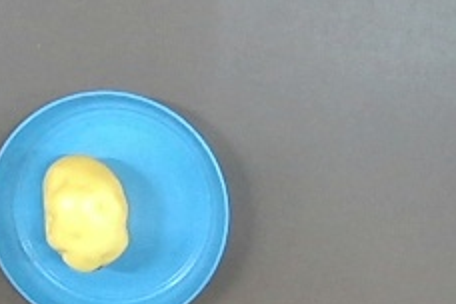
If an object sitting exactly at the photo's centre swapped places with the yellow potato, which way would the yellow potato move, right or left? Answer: right
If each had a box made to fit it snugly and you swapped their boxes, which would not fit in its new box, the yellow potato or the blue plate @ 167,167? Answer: the blue plate
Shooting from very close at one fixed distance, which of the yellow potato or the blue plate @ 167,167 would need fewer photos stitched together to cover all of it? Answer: the yellow potato
